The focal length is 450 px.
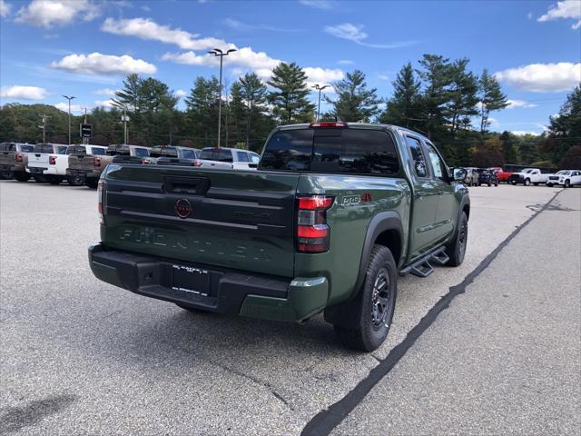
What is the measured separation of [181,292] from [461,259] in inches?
212

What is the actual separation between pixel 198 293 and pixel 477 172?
137 ft

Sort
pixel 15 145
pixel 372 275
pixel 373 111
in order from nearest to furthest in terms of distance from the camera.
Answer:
pixel 372 275 → pixel 15 145 → pixel 373 111

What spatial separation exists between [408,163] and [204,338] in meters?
2.63

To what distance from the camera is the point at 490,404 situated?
9.69 ft

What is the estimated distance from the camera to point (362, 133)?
15.3ft

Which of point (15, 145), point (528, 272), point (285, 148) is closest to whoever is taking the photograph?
point (285, 148)

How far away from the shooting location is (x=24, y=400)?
2850 millimetres

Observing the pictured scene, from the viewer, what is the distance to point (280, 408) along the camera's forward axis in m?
2.84

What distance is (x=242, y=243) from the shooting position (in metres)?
3.02

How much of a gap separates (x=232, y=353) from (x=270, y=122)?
7731cm

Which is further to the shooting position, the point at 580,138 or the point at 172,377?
the point at 580,138

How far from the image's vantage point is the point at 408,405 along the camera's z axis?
2908 millimetres

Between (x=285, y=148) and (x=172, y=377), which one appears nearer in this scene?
(x=172, y=377)

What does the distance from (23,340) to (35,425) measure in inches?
56.0

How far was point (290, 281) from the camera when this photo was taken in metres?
2.91

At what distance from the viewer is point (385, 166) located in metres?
4.56

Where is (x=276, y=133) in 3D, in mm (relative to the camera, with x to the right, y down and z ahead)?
(-165, -985, 5230)

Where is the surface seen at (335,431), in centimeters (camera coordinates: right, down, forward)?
(26, 125, 261)

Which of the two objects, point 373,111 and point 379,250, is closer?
point 379,250

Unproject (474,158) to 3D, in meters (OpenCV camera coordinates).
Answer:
(29.45, -9.53, 71.44)

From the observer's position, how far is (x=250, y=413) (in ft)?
9.06

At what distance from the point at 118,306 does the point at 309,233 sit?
2.80 meters
